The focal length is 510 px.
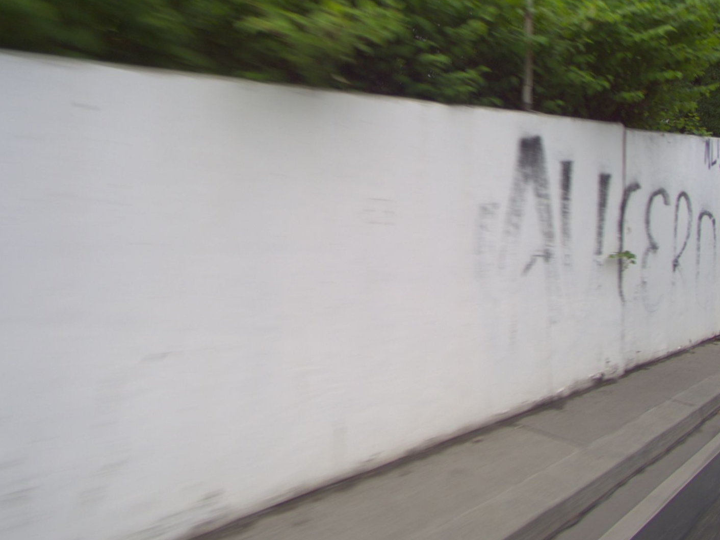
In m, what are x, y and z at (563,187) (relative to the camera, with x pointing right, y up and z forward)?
(1.95, 0.76, 4.80)

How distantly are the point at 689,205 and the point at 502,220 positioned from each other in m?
4.93

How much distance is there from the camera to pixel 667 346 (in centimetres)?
682

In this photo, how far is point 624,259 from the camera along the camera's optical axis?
583cm

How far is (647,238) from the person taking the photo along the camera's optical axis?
20.6 ft

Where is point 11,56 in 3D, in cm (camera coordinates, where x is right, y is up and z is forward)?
(-133, 79, 194)

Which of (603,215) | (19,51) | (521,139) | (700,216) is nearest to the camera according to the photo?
(19,51)

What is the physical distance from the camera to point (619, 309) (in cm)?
572

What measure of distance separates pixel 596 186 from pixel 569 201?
0.66 metres

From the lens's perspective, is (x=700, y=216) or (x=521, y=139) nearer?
(x=521, y=139)

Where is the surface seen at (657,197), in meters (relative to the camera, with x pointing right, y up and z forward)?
(3.86, 0.91, 6.48)

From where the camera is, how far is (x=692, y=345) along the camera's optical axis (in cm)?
759

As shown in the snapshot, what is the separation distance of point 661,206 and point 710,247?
8.40 feet

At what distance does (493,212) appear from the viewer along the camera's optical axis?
4.11 meters

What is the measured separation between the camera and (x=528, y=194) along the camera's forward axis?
14.5 feet

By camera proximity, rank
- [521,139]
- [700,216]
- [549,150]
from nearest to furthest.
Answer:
[521,139] → [549,150] → [700,216]

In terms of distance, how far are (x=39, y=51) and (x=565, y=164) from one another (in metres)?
4.33

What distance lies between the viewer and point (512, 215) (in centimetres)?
427

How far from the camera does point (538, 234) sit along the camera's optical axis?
4.56 meters

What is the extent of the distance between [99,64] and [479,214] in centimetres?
278

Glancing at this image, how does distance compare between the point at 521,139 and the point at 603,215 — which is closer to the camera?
the point at 521,139

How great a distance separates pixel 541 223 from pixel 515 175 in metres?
0.58
